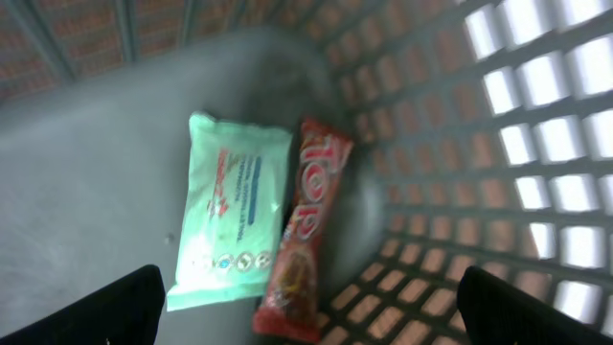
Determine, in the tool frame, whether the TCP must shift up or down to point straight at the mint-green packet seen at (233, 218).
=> Down
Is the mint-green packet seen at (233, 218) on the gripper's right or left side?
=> Left
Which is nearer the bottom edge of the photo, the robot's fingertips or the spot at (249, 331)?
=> The spot at (249, 331)
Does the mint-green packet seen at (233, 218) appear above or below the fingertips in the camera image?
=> Above
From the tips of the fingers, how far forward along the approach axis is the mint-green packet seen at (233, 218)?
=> Approx. 0.112 m
